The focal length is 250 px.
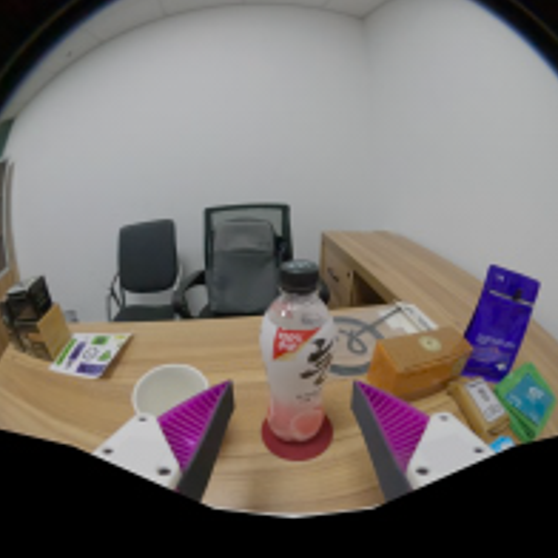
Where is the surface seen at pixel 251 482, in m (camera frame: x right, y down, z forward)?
(-0.033, 0.217, 0.199)

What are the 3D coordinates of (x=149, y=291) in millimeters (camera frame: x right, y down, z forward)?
(-725, 62, 1258)

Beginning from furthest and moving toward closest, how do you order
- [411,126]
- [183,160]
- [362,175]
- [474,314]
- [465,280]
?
1. [362,175]
2. [183,160]
3. [411,126]
4. [465,280]
5. [474,314]

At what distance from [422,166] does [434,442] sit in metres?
1.301

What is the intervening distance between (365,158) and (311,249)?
0.737 meters

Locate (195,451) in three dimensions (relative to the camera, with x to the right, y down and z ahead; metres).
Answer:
(-0.035, 0.068, 0.078)

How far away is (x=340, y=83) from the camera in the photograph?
1.231 meters

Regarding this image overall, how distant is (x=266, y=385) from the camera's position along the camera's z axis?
1.127 feet

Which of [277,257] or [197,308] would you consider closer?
[277,257]

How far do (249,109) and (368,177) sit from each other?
903 millimetres

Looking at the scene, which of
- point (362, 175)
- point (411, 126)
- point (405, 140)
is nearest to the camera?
point (411, 126)

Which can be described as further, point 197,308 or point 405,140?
point 197,308

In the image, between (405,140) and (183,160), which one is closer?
(405,140)

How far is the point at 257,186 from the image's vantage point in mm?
1453

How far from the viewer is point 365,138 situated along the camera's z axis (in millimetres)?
1402

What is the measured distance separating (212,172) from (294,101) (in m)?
0.689

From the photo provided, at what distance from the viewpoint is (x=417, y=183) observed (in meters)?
1.068

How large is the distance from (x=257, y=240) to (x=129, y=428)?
3.326 feet

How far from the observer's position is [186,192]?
1.399m

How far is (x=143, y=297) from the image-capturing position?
60.96 inches

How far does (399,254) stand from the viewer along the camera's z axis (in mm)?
945

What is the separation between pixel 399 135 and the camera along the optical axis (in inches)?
43.88

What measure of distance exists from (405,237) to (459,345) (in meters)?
1.095
